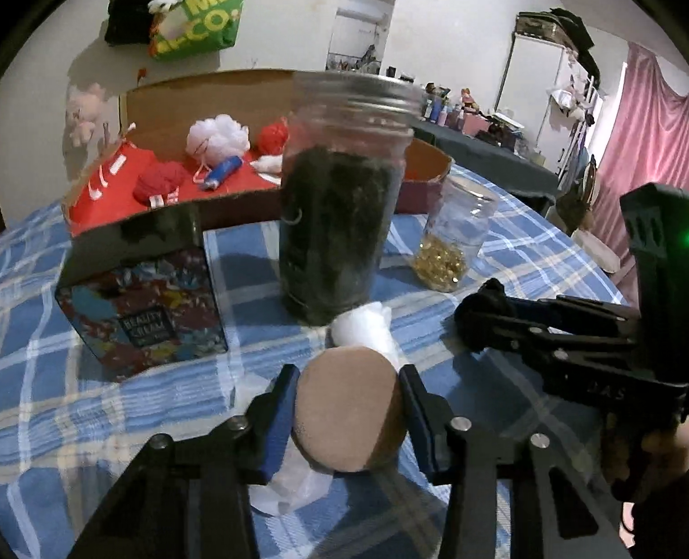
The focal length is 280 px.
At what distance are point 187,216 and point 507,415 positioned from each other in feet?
0.62

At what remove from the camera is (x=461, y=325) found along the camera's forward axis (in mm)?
156

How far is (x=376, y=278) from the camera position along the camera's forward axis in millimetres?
191

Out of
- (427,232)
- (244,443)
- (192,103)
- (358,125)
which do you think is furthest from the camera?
(192,103)

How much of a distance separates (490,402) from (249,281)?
164 millimetres

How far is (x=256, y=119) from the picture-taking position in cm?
36.5

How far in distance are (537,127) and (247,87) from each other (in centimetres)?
186.2

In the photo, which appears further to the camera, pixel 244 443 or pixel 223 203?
pixel 223 203

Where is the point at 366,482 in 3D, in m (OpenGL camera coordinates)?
(0.009, -0.082, -0.090)

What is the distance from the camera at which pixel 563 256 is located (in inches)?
11.65

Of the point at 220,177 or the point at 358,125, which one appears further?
the point at 220,177

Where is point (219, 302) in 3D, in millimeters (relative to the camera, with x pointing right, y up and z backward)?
(-75, -13, -154)

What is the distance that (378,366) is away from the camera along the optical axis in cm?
10.9

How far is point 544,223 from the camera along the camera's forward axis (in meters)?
0.37

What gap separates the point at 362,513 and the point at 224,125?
1.295ft

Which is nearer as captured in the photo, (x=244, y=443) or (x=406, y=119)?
(x=244, y=443)

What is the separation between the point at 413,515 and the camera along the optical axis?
0.259ft

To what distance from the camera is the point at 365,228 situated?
12.3 centimetres

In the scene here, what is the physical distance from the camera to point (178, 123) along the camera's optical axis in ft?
1.01

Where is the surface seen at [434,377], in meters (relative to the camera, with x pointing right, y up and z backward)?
(0.049, -0.052, -0.137)

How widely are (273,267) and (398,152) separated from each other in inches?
4.54

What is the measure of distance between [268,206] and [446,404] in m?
0.18

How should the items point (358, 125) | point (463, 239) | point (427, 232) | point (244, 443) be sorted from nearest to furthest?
point (244, 443), point (358, 125), point (463, 239), point (427, 232)
